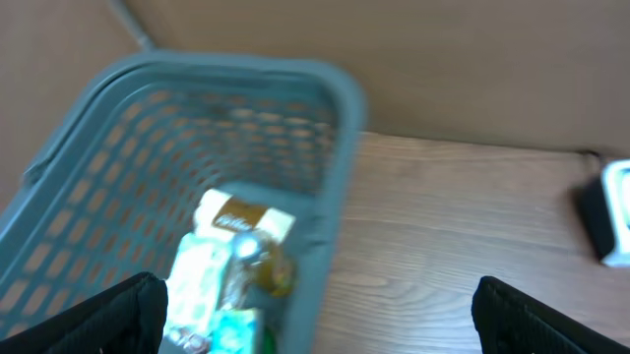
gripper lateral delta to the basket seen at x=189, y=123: Left 168 mm
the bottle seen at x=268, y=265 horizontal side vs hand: Left
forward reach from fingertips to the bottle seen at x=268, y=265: 212 mm
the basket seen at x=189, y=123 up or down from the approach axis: Down
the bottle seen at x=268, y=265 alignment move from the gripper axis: Left 54 mm, then down 178 mm
